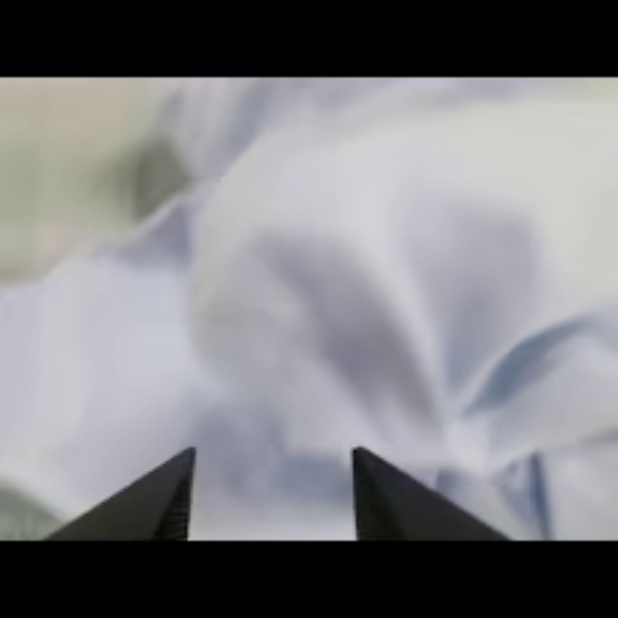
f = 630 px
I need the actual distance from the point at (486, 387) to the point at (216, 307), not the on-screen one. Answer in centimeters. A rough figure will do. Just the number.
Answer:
13
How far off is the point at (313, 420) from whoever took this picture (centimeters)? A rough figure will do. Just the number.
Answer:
30
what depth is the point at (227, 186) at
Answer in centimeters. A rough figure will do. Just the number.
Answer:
32
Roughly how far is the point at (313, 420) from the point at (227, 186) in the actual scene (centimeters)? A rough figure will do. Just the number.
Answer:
12
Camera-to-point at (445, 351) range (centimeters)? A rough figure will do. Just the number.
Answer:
30
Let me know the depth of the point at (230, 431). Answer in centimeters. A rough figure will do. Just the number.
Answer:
31
